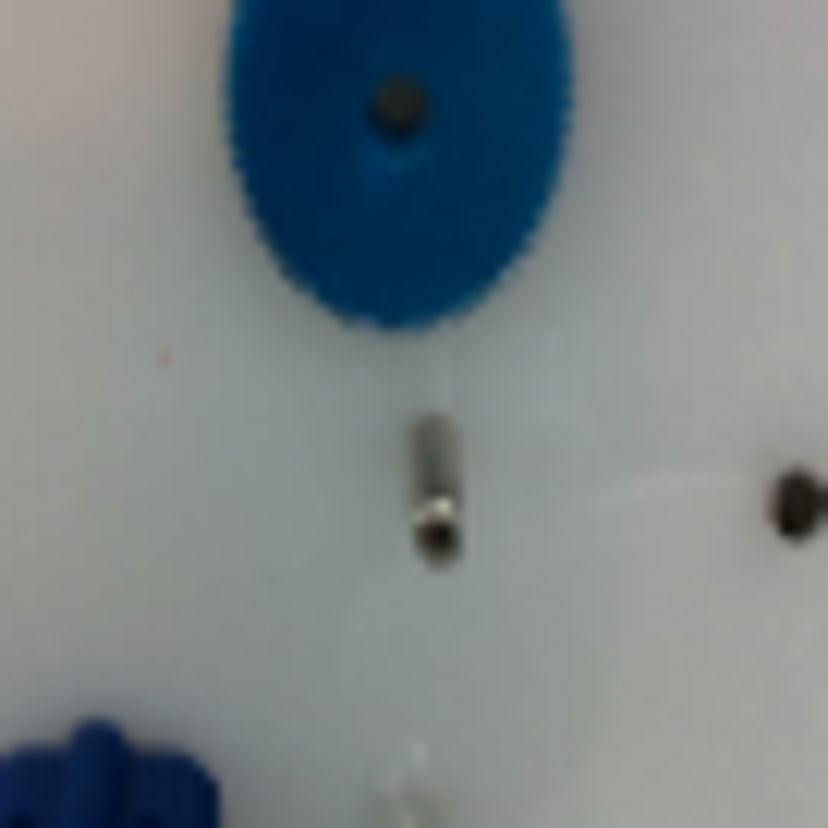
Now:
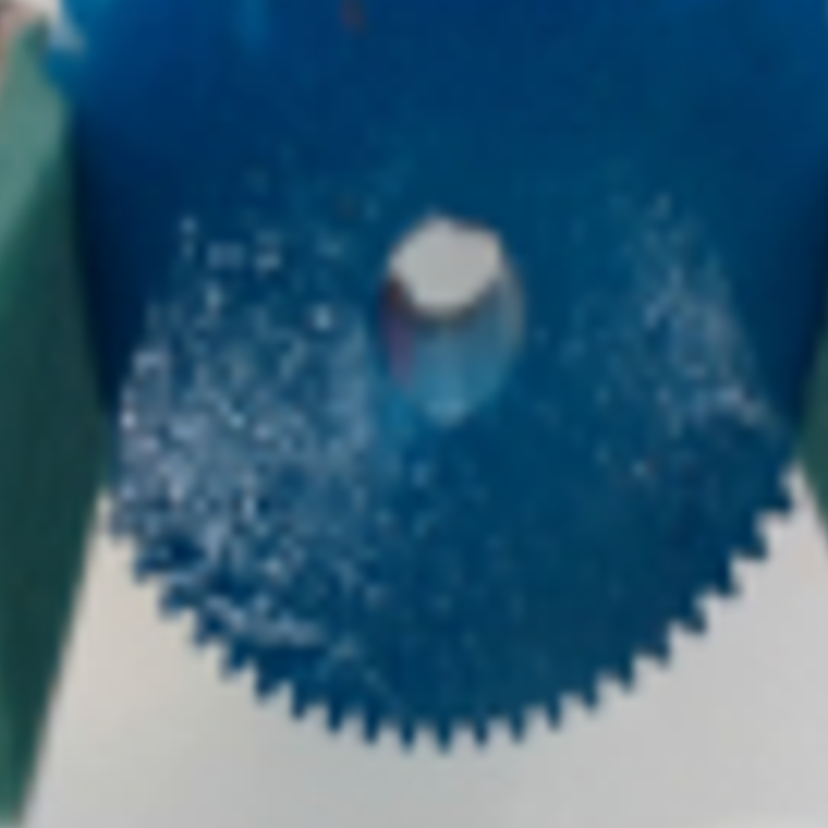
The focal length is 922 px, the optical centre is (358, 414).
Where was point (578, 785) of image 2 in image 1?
out of view
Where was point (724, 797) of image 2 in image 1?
out of view
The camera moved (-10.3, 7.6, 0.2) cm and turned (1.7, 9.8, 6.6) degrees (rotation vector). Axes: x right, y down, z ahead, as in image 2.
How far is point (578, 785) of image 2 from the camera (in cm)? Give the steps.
Same point in image 1: out of view, so can't triangulate
Depth by eye ~ 31.5 cm
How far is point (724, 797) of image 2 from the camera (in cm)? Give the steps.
Same point in image 1: out of view, so can't triangulate
Depth by eye ~ 32.2 cm
